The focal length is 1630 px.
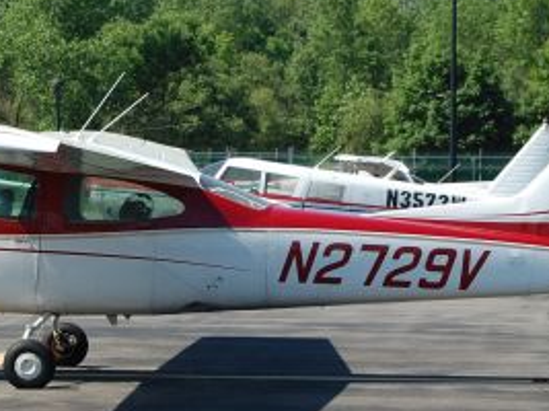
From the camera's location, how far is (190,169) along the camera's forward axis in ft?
46.3

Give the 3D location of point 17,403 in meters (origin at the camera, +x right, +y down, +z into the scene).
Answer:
(-2.11, 1.63, 13.34)

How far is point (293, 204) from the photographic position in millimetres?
28304

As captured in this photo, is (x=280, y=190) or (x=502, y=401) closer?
(x=502, y=401)

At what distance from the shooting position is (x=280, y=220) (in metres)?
14.3

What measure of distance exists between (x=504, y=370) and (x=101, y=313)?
4.06 metres

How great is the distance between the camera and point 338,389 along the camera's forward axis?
14.5 m

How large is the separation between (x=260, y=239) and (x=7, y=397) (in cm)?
257

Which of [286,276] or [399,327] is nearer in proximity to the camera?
[286,276]

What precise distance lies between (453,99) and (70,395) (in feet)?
157

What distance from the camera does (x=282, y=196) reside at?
29.0 meters

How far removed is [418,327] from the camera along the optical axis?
2024 cm

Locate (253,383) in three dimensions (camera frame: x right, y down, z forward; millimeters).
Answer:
(-188, 1607, 14780)

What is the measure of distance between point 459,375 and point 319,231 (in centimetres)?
237

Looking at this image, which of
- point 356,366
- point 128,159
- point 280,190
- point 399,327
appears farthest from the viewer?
point 280,190

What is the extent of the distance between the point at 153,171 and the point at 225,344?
4.57 meters

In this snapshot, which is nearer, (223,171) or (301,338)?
(301,338)

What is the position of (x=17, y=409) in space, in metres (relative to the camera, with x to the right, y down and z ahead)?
(-2.06, 1.64, 13.01)

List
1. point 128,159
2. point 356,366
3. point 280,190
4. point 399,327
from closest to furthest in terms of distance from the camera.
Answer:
point 128,159
point 356,366
point 399,327
point 280,190

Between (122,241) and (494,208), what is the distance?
129 inches

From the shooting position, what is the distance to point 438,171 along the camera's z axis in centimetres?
7645

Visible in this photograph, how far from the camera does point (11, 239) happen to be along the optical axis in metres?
14.2

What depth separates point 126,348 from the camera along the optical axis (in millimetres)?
17389
